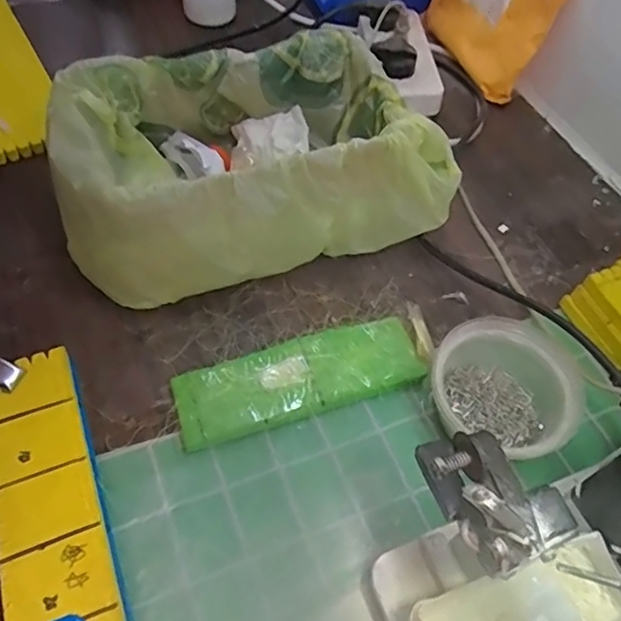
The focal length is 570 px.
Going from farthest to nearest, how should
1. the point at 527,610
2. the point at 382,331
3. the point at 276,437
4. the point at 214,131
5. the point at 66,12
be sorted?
1. the point at 66,12
2. the point at 214,131
3. the point at 382,331
4. the point at 276,437
5. the point at 527,610

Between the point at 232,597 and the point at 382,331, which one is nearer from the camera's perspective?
the point at 232,597

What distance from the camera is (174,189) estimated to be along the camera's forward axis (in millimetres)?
385

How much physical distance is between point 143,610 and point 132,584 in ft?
0.053

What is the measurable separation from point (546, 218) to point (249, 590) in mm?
415

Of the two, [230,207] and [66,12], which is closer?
[230,207]

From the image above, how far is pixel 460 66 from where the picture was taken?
671 mm

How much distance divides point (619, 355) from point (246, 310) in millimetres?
293

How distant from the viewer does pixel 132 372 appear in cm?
42.2

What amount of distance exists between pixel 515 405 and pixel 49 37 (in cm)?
67.9

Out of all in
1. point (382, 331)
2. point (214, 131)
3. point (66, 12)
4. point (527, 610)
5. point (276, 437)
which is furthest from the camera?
point (66, 12)

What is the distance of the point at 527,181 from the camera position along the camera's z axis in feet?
1.877

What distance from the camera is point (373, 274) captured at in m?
0.484

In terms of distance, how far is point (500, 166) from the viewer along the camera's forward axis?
1.901ft

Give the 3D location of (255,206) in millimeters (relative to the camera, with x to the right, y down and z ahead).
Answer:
(-39, -72, 401)

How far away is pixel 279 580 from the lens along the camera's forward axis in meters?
0.348

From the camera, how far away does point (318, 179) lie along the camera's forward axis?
1.389 feet

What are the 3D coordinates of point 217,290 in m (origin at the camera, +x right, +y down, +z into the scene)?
(-0.073, -0.016, 0.456)

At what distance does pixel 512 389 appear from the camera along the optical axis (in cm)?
41.6

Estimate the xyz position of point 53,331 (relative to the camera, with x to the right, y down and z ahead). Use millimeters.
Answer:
(-200, 16, 448)

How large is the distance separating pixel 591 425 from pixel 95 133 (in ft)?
1.403

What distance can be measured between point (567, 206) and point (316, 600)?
0.425m

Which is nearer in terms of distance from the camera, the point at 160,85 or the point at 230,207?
the point at 230,207
